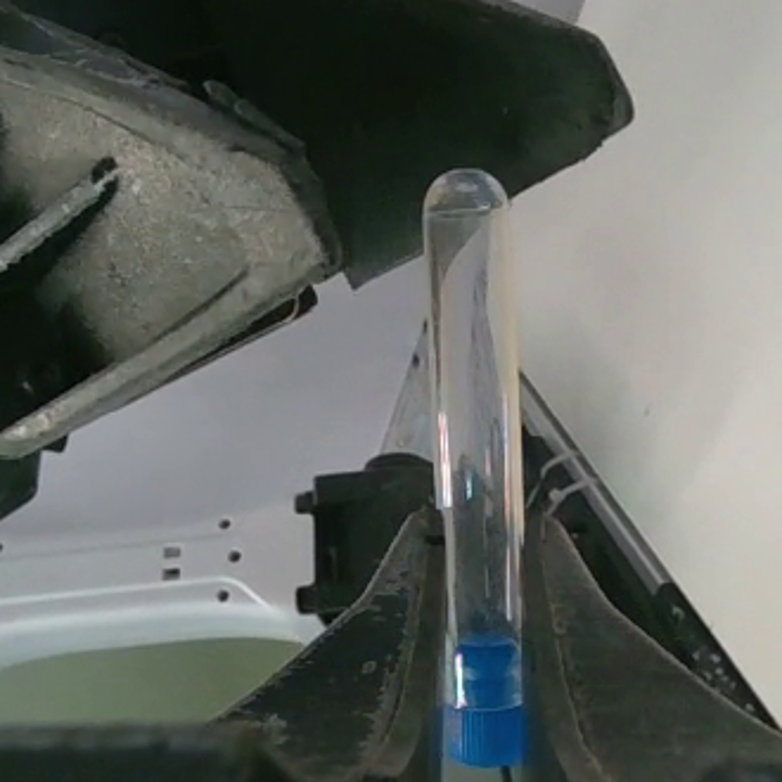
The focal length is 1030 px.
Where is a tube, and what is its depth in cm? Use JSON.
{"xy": [472, 311], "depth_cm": 13.6}
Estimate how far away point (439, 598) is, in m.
0.11
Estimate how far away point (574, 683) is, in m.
0.09
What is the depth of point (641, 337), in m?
0.53
